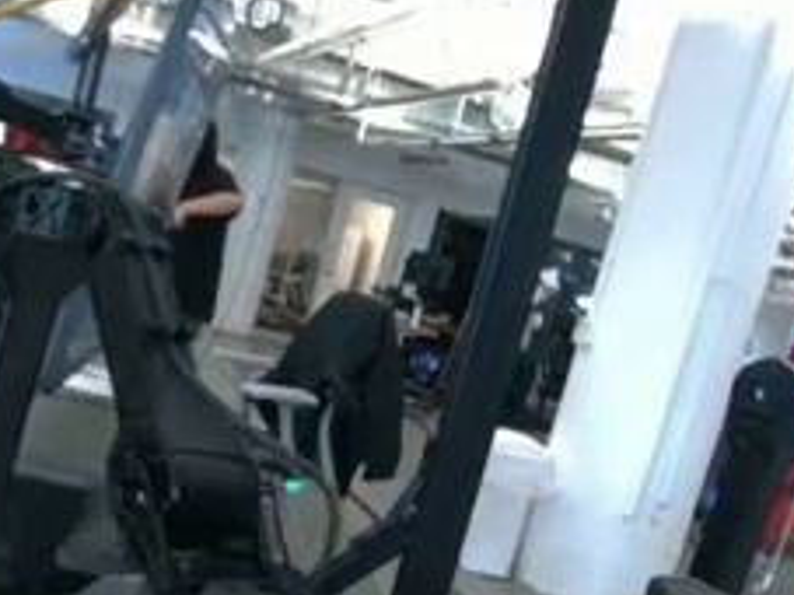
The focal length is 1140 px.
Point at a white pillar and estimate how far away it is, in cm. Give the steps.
Location: (732, 103)
Endpoints: (600, 291), (747, 337)
Span in pixels = √((747 − 600)² + (337 − 291)²) = 154 px
Actual span ≈ 58.1 cm
Depth = focal length × actual span ÷ span in pixels = 1140 × 58.1 ÷ 154 = 430.1 cm
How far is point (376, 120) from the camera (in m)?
5.314
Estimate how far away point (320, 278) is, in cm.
531.1
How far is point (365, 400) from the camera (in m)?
3.528
